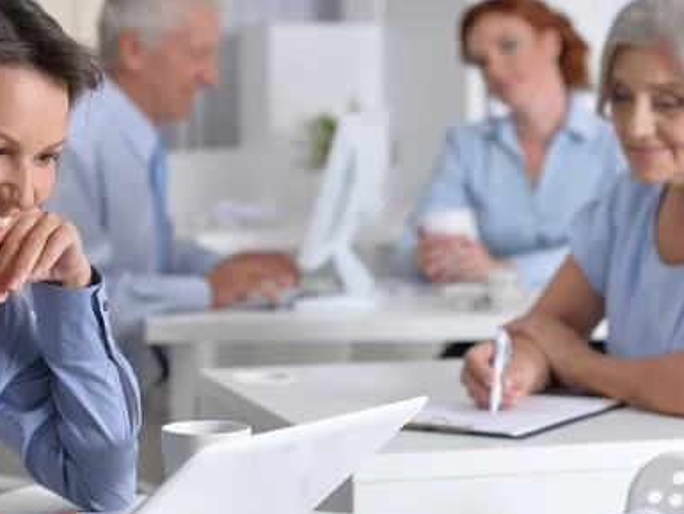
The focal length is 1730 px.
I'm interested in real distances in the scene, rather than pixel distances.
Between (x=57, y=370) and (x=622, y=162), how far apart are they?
2854 mm

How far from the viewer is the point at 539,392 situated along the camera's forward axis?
2861 millimetres

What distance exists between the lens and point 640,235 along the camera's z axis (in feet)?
9.82

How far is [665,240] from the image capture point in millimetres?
2949

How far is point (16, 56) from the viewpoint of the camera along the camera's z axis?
1812 mm

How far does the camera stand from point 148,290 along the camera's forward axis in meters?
3.75

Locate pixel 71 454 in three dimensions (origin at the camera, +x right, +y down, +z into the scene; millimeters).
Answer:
(-316, 231, 2017)

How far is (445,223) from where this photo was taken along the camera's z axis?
4254 millimetres

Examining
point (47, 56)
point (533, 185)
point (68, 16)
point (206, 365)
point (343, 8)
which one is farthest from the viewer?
point (343, 8)

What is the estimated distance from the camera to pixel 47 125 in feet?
5.92

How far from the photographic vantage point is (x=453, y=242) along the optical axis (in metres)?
4.24

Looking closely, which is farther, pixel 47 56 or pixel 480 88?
pixel 480 88

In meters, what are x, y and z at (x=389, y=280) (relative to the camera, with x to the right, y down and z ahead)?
(0.12, 0.06, 4.49)

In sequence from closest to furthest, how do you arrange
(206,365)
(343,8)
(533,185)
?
(206,365) < (533,185) < (343,8)

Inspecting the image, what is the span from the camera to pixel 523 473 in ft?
7.85

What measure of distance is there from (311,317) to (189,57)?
0.89m

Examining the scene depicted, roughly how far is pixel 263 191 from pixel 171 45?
8.25 feet

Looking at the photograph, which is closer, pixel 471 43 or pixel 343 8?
pixel 471 43

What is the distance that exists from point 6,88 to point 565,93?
3.09 meters

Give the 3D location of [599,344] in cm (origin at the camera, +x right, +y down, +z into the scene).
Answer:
(47, 16, 313)

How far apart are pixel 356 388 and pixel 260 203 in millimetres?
3856

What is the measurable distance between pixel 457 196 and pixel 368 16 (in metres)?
2.43
